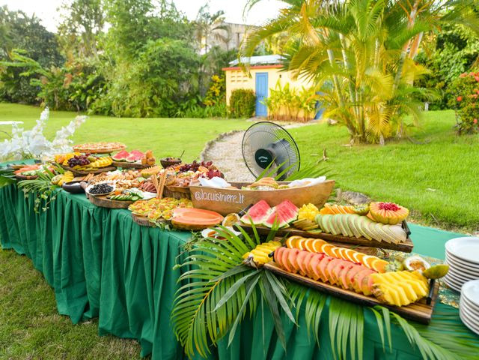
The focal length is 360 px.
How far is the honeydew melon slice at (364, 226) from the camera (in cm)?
163.1
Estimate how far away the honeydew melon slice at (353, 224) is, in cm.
166.7
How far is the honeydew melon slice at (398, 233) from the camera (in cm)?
157.6
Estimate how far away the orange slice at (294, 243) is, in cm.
171.0
